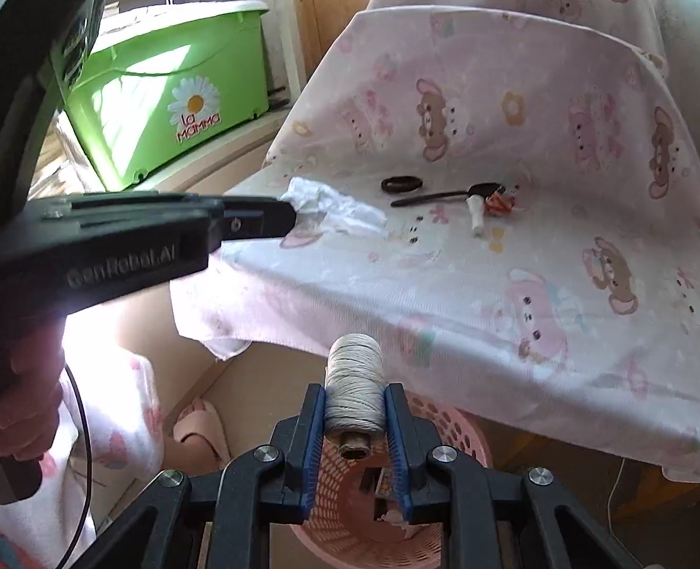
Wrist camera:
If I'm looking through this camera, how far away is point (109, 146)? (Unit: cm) 36.3 centimetres
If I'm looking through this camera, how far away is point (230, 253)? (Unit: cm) 26.7 centimetres
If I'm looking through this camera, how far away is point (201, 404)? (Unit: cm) 59.7 centimetres
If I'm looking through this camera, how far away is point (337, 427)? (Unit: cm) 9.9 centimetres
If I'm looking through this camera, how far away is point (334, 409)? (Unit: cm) 10.5 centimetres
